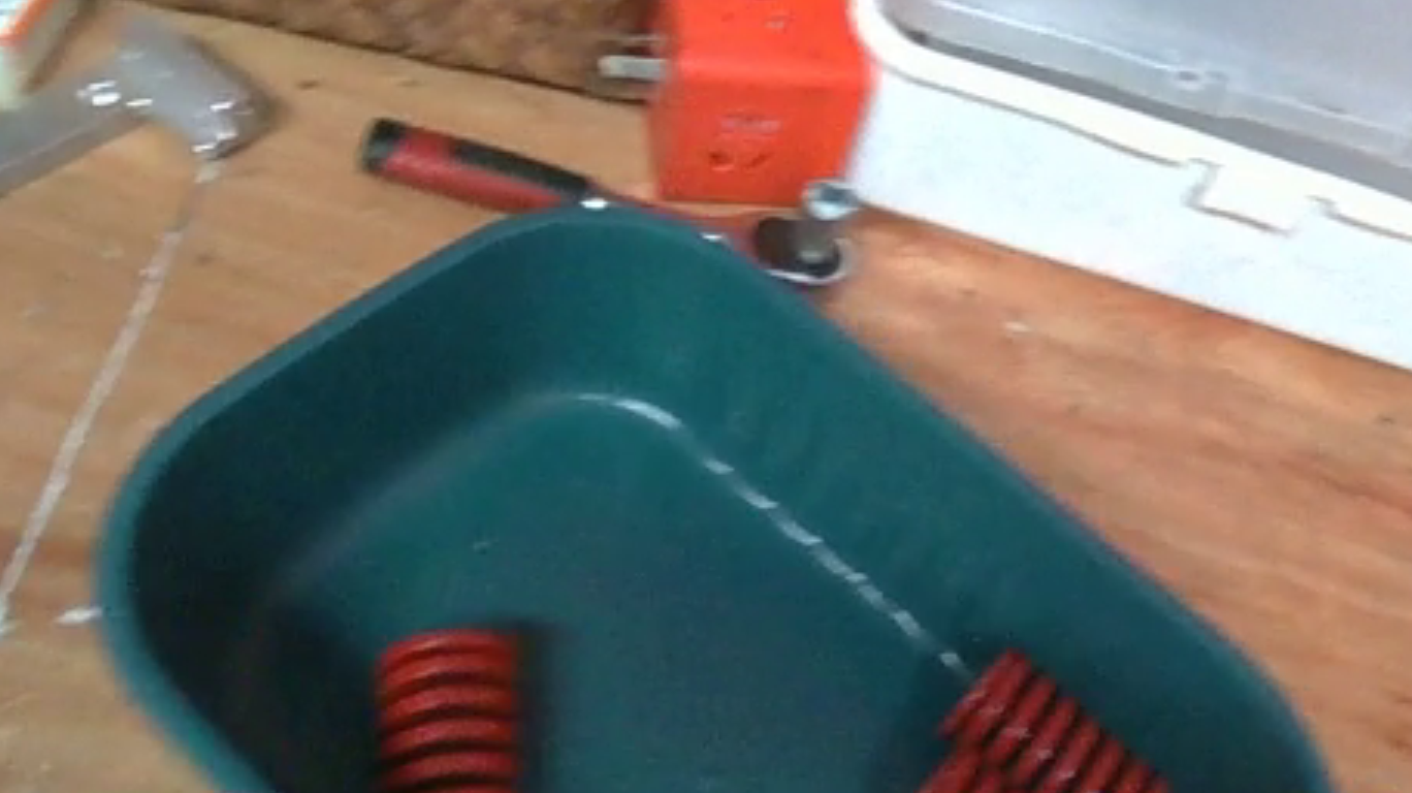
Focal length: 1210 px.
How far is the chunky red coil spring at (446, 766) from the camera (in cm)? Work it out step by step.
Real size ~ 2.8 cm
Edge pixels: (380, 767), (519, 765)
Size in pixels = sqrt((519 - 380)**2 + (767 - 765)**2) = 139 px
Depth = focal length * real size / size in pixels = 1210 * 2.8 / 139 = 24.4 cm
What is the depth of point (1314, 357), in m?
0.432
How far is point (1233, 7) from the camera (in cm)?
33.8
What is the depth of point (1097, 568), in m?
0.280
